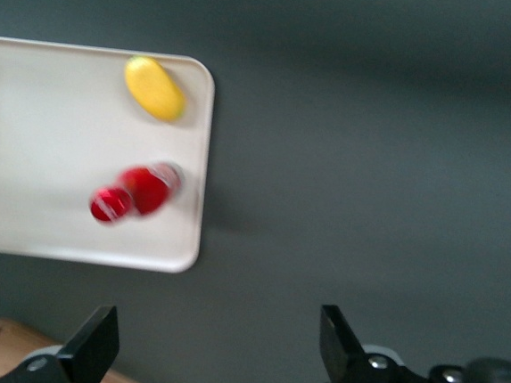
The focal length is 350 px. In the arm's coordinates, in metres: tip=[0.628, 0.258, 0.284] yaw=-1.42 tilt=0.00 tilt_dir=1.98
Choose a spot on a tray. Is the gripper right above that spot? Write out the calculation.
Tray: pixel (37, 148)
Where the gripper would land: (231, 205)
Offset right in the picture ≈ -0.247 m
Offset up in the picture ≈ 0.079 m
Picture right, in the arm's axes = (cos(yaw), sin(yaw)) = (cos(-1.42), sin(-1.42)) = (0.150, -0.989)
Picture up, in the arm's axes = (-sin(yaw), cos(yaw)) = (0.989, 0.150)
Move = offset right × picture right + offset up × picture up = -0.247 × (0.150, -0.989) + 0.079 × (0.989, 0.150) = (0.041, 0.256) m
Target = tip + move = (0.628, 0.258) + (0.041, 0.256) = (0.669, 0.514) m
Distance to move = √(0.041² + 0.256²) = 0.259 m
Lined up (within 0.02 m)? 0.259 ≥ 0.02, so no
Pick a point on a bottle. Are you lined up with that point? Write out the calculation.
Bottle: pixel (135, 193)
Where the gripper would land: (231, 205)
Offset right in the picture ≈ -0.080 m
Offset up in the picture ≈ 0.035 m
Picture right, in the arm's axes = (cos(yaw), sin(yaw)) = (cos(-1.42), sin(-1.42)) = (0.150, -0.989)
Picture up, in the arm's axes = (-sin(yaw), cos(yaw)) = (0.989, 0.150)
Move = offset right × picture right + offset up × picture up = -0.080 × (0.150, -0.989) + 0.035 × (0.989, 0.150) = (0.023, 0.084) m
Target = tip + move = (0.628, 0.258) + (0.023, 0.084) = (0.651, 0.342) m
Distance to move = √(0.023² + 0.084²) = 0.087 m
Lined up (within 0.02 m)? 0.087 ≥ 0.02, so no
